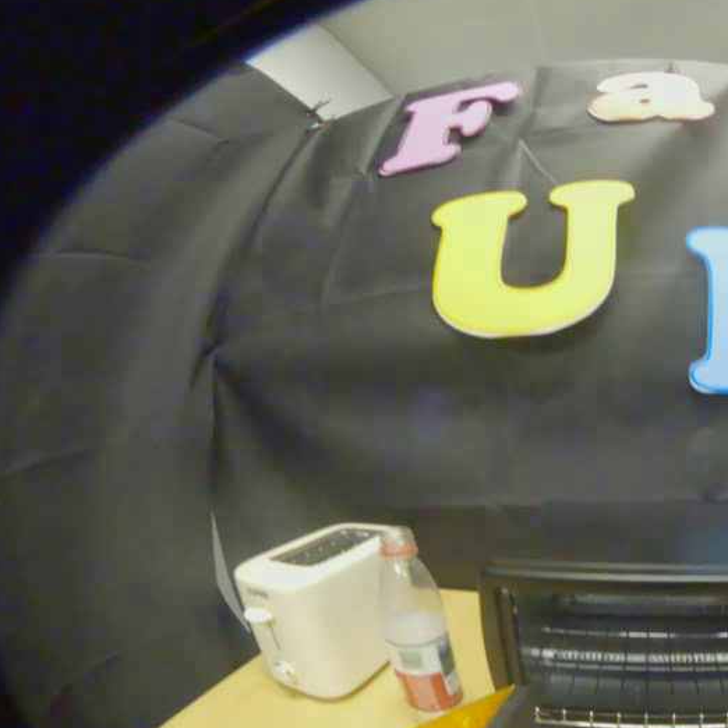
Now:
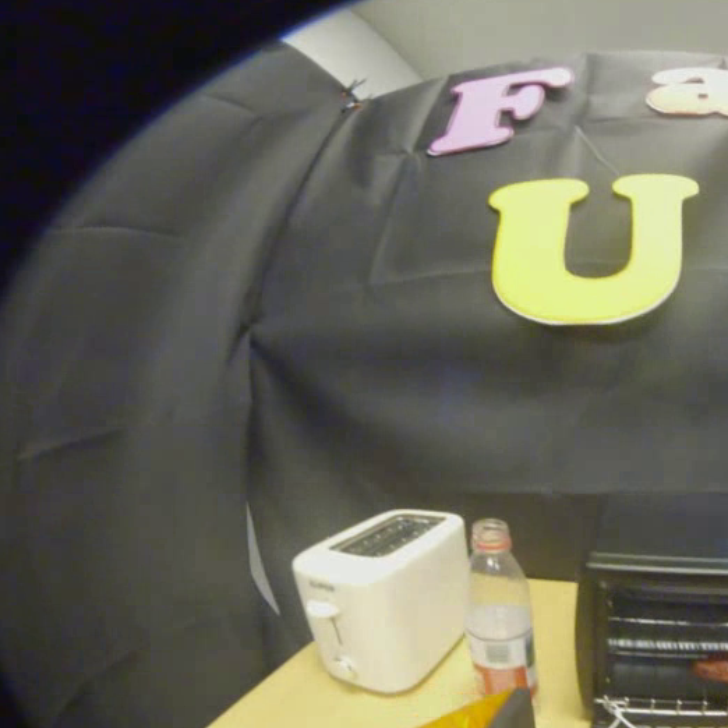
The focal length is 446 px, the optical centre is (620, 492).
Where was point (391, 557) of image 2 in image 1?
[320, 566]
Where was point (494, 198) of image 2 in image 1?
[436, 215]
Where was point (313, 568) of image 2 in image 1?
[251, 576]
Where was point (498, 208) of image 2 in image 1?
[440, 224]
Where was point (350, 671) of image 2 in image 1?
[290, 676]
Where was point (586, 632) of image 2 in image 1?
[496, 640]
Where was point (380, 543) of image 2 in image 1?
[320, 554]
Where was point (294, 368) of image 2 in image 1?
[255, 387]
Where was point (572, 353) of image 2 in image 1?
[514, 364]
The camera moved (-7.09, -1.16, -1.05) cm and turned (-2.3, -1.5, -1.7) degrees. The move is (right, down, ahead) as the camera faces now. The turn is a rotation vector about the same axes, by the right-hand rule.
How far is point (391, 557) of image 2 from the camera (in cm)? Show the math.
In image 1: (320, 566)
Lens distortion: too large to triangulate
Depth by eye: about 40.6 cm
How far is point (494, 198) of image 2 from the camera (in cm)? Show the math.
In image 1: (436, 215)
Lens distortion: too large to triangulate
Depth by eye: about 59.4 cm
